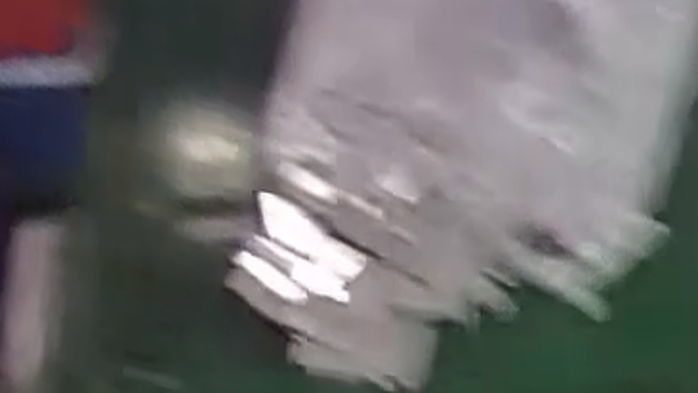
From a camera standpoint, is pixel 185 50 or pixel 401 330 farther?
pixel 185 50

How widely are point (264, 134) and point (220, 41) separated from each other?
5.44 inches

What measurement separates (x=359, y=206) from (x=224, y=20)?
17.3cm

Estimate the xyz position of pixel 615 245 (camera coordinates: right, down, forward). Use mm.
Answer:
(99, 18, 447)

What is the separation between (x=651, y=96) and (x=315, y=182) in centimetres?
13.1

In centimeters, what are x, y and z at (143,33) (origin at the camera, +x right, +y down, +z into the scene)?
(-10.7, -8.5, 64.2)

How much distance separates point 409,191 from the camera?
0.463 meters

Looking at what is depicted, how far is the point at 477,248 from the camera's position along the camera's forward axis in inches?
17.90

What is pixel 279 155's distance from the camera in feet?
1.551

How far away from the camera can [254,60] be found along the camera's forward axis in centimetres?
59.5

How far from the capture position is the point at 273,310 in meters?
0.450

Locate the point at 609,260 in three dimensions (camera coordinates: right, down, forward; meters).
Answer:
(0.097, 0.024, 0.447)

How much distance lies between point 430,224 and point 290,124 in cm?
6.7

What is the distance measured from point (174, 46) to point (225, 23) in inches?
2.06

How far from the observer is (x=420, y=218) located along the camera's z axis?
1.503 ft

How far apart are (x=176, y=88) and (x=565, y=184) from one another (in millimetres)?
275

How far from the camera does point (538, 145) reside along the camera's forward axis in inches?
17.95

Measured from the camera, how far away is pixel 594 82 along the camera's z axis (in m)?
0.452

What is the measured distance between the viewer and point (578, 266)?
0.449 m

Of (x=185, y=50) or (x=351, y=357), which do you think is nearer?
(x=351, y=357)
